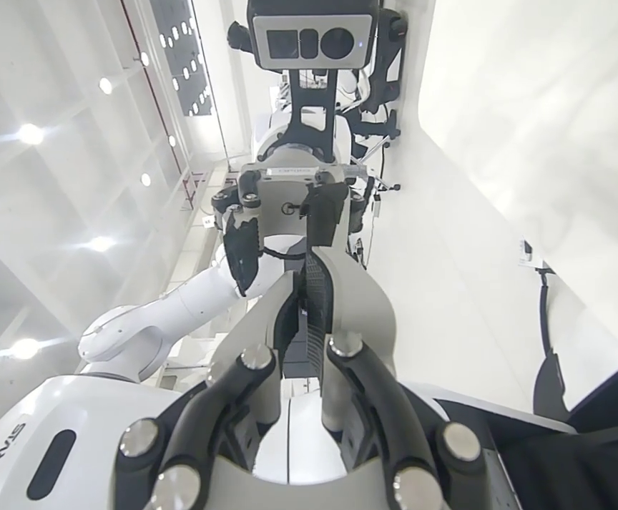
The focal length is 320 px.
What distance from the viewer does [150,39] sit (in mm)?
6450

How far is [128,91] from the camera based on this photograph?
595.8 centimetres

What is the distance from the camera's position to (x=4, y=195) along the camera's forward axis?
4042 millimetres

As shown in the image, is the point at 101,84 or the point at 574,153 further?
the point at 101,84

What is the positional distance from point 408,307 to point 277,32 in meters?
2.90

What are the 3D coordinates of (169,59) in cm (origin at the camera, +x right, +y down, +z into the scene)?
(-289.4, -404.3, 669.8)

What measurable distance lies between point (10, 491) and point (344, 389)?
0.45m

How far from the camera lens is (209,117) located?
7195 millimetres

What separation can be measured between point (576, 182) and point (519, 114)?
0.339ft

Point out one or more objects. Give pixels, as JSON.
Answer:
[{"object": "thin black zip tie", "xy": [282, 255]}]

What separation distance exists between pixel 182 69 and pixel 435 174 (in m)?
6.66

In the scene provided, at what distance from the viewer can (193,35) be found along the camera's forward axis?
649.2 centimetres

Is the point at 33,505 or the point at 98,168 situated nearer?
the point at 33,505

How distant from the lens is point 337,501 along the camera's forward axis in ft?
0.19

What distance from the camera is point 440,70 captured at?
1.644 feet

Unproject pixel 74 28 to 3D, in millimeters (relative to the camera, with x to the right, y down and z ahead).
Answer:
(-3637, -3497, 5006)

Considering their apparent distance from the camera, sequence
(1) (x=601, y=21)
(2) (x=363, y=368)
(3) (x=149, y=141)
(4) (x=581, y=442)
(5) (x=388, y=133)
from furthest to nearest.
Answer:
(3) (x=149, y=141), (5) (x=388, y=133), (4) (x=581, y=442), (1) (x=601, y=21), (2) (x=363, y=368)

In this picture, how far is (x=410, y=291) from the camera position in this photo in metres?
2.78
